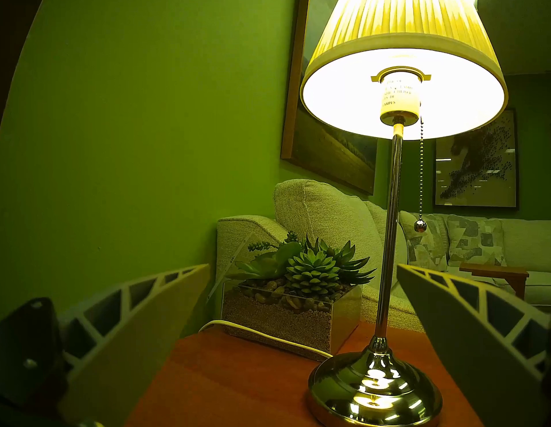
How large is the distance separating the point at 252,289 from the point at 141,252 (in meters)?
0.374

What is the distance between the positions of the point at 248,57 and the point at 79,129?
0.643 m

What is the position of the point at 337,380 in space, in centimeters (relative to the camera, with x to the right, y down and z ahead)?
(6.4, 17.9, 28.8)

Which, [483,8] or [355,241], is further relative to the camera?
[483,8]

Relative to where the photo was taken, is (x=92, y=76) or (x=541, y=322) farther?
(x=92, y=76)

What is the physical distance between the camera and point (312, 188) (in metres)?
0.830

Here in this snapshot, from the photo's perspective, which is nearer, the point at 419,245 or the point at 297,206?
the point at 297,206

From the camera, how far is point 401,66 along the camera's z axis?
0.280 m

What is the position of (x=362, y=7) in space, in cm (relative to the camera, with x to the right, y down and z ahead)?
(7.8, -19.1, 22.5)

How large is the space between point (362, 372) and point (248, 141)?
849 millimetres

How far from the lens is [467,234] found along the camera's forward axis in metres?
1.992

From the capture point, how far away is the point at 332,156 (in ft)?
4.916

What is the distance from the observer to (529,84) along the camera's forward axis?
211.6 centimetres

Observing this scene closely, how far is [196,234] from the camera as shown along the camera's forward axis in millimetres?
830

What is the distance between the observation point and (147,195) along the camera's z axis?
70.6 cm

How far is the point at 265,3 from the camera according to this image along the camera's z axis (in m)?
1.014

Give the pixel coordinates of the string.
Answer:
[421,169]

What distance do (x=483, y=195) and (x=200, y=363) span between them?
287.6 cm

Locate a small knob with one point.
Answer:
(419, 226)
